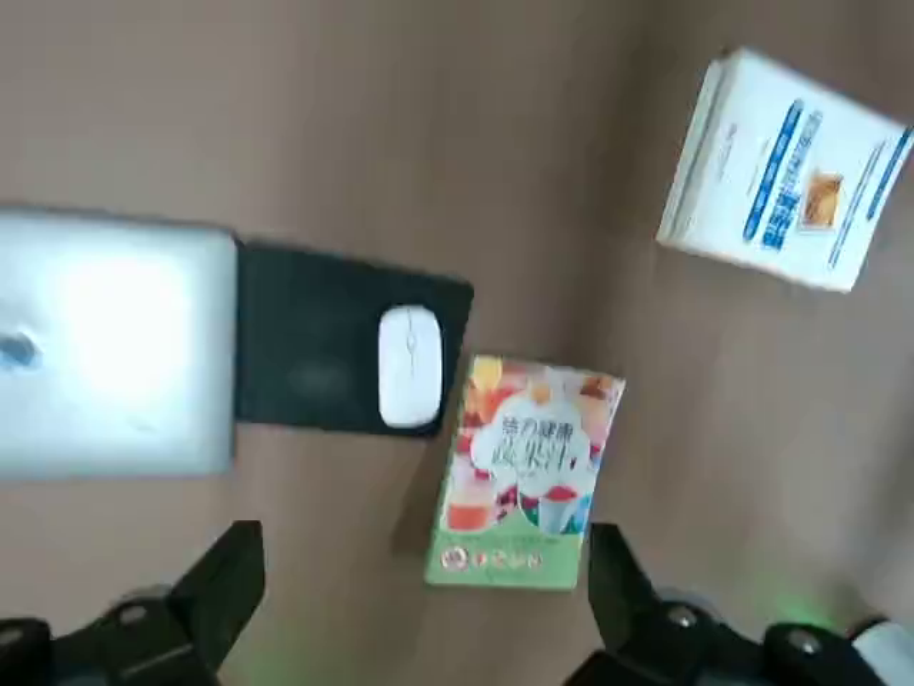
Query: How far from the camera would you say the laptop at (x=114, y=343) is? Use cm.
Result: 42.4
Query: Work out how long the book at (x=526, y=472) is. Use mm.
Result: 245
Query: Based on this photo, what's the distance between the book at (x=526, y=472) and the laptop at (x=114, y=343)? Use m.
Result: 0.389
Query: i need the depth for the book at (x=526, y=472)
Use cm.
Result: 57.4
